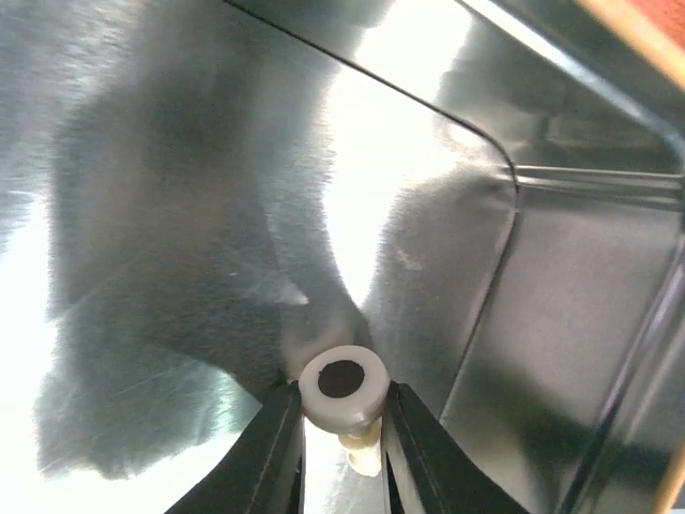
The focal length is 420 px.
In this image, the depth of pixel (213, 237) is roughly 0.08 meters.
In this image, the depth of pixel (620, 413) is roughly 0.07 meters.
In this image, the depth of pixel (365, 36) is roughly 0.07 meters.
In this image, the depth of pixel (401, 191) is roughly 0.10 meters.
In this image, the depth of pixel (585, 368) is roughly 0.08 meters.
In this image, the depth of pixel (141, 468) is roughly 0.09 meters.
